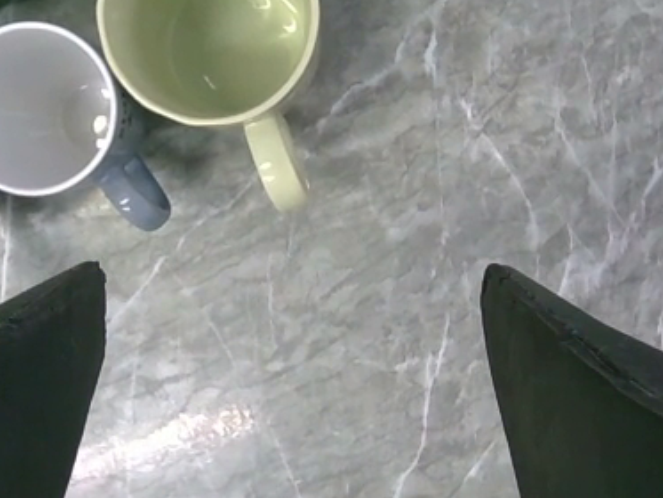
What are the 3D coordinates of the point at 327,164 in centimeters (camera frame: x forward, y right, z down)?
(35.8, -0.2, -4.4)

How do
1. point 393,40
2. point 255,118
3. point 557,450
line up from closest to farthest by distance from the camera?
1. point 557,450
2. point 255,118
3. point 393,40

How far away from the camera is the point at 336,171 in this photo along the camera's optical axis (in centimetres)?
35.9

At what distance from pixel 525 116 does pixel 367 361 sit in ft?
0.493

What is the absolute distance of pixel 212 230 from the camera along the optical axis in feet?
1.191

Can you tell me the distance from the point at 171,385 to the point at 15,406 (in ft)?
0.894

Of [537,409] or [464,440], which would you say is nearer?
[537,409]

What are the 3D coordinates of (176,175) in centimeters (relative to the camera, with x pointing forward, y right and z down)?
(36.0, -8.0, -3.8)

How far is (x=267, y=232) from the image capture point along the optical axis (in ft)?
1.191

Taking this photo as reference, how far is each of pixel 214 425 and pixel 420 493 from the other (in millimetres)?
114

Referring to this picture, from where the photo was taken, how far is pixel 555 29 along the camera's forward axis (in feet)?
1.144

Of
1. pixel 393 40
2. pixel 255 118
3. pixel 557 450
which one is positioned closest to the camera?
pixel 557 450

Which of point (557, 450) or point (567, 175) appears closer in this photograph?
point (557, 450)

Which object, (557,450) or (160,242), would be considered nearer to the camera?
(557,450)

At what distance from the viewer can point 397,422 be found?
14.73 inches

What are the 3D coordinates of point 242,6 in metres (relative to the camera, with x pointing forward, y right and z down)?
(0.347, -0.045, -0.124)

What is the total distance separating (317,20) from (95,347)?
0.545 ft

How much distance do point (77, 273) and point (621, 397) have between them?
0.328ft

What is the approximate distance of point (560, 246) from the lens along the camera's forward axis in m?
0.362

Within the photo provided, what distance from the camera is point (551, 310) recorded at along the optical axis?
4.54 inches

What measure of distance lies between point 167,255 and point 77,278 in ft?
0.767

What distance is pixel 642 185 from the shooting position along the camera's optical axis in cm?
35.8

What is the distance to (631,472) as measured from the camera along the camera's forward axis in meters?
0.082
